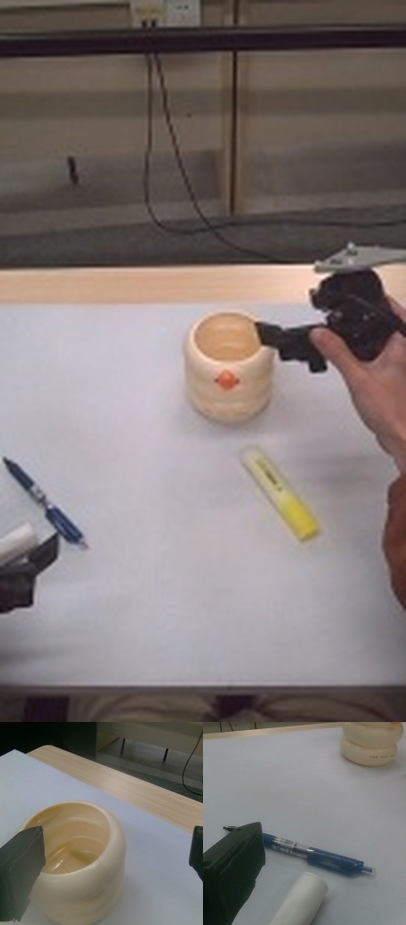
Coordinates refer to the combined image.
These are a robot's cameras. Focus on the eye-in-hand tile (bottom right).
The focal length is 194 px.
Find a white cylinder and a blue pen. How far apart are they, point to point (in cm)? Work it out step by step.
White cylinder: at (300, 900), depth ~ 12.9 cm
Blue pen: at (315, 855), depth ~ 17.4 cm
Offset in the image plane ~ 2.2 cm
Depth offset = 17.4 - 12.9 = 4.5 cm
Distance = sqrt(offset in the image plane**2 + depth offset**2) = sqrt(2.2**2 + 4.5**2) = 5.0 cm
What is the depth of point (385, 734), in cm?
29.1
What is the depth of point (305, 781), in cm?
27.9
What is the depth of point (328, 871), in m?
0.173
